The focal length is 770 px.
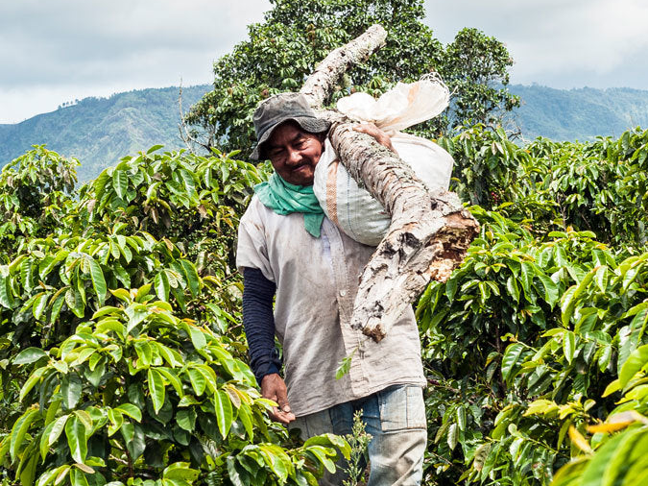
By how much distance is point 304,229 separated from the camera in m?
2.99

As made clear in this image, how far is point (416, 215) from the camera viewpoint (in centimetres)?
209

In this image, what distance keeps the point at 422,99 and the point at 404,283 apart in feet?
4.27

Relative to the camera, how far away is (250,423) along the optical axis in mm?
2058

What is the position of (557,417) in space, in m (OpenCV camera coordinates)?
(0.77, 0.57, 2.48)

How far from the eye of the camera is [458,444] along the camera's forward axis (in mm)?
3518

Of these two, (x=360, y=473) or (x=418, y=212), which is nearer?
(x=418, y=212)

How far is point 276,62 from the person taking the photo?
17918 mm

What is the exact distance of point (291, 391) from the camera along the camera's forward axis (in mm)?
2978

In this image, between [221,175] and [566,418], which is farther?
[221,175]

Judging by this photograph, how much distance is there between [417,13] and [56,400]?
20357 millimetres

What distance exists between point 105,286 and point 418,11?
64.3 ft

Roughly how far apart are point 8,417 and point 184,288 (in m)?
0.80

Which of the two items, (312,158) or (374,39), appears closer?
(312,158)

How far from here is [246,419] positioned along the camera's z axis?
2045mm

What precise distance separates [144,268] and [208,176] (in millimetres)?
1023

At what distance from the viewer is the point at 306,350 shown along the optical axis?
9.74 ft

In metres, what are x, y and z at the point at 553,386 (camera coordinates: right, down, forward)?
(0.83, 0.52, 2.74)

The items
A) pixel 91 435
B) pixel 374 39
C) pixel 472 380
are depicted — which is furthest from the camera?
pixel 374 39

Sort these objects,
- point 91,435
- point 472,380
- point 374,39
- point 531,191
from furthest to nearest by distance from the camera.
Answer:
point 531,191 > point 374,39 > point 472,380 > point 91,435

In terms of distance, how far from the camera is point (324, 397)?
2896 millimetres

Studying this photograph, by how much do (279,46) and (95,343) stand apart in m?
16.7

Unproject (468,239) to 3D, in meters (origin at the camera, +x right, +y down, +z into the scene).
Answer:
(0.42, -0.01, 2.21)
